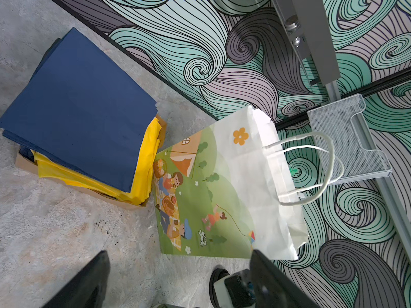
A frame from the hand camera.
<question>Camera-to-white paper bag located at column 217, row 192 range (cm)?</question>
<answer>29.4 centimetres</answer>
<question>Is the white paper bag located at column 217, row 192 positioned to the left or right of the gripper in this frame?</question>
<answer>right</answer>
